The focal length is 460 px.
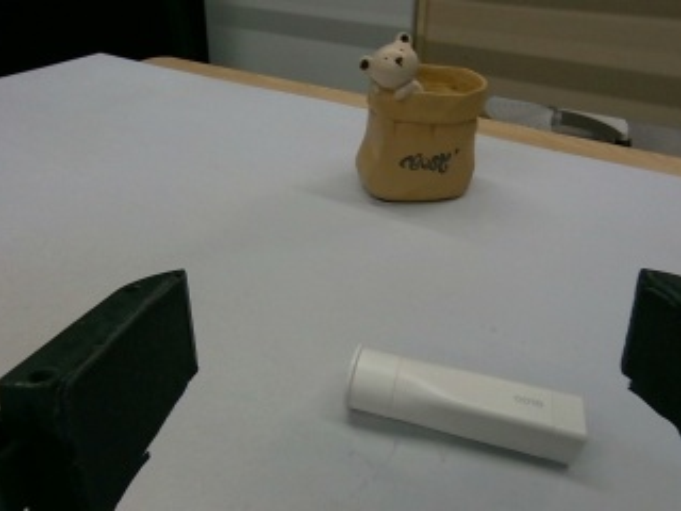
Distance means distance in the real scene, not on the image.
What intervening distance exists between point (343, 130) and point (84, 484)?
1.282ft

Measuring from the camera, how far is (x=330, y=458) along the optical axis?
17.2cm

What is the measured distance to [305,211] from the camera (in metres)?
0.31

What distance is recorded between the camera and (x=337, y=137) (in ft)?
1.35

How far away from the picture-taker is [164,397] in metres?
0.09

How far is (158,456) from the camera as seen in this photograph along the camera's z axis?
175mm

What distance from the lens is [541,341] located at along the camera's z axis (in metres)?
0.21

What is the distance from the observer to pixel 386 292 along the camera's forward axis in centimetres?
24.6

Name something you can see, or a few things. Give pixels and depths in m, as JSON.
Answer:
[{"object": "sack", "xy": [420, 133], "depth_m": 0.286}]

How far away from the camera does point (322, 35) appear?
157.1 centimetres

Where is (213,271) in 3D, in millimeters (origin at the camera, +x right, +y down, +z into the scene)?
(-70, 9, 263)

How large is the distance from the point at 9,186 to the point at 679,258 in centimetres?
45.4

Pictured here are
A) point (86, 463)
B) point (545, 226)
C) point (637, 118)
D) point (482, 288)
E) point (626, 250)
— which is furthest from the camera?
point (637, 118)

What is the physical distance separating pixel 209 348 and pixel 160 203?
0.15 metres

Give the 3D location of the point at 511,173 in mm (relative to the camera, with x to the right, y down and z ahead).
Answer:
(134, -64, 354)

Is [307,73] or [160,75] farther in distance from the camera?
[307,73]

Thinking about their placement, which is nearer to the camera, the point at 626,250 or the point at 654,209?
the point at 626,250

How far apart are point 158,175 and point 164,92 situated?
0.20m
